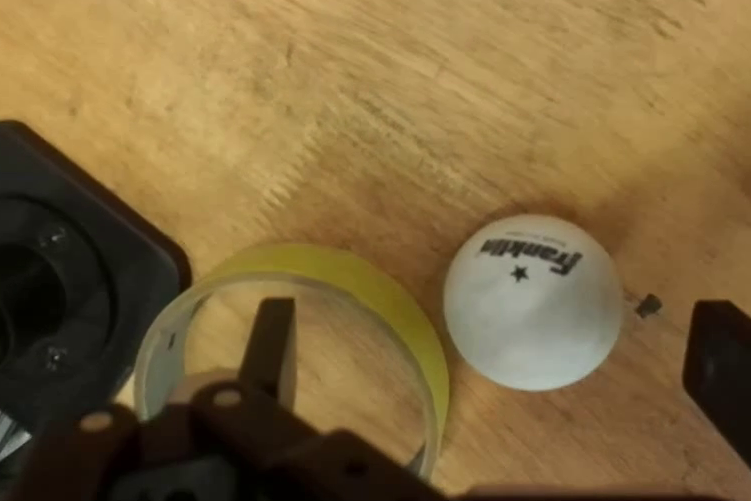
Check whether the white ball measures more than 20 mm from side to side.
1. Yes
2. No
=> 1.
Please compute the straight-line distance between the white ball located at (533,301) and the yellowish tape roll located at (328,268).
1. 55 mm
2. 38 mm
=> 1.
